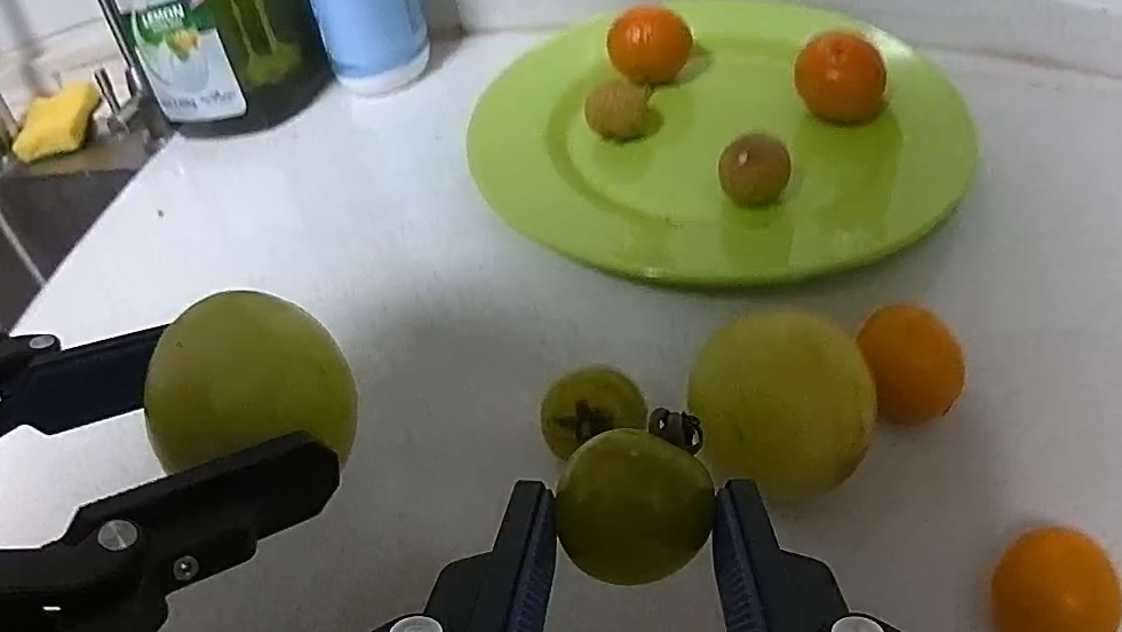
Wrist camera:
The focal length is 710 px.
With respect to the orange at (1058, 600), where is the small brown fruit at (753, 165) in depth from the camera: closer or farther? farther
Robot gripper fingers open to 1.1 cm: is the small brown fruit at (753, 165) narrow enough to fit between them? No
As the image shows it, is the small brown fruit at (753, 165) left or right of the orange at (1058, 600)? left
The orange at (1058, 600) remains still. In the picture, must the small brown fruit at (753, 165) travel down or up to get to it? down
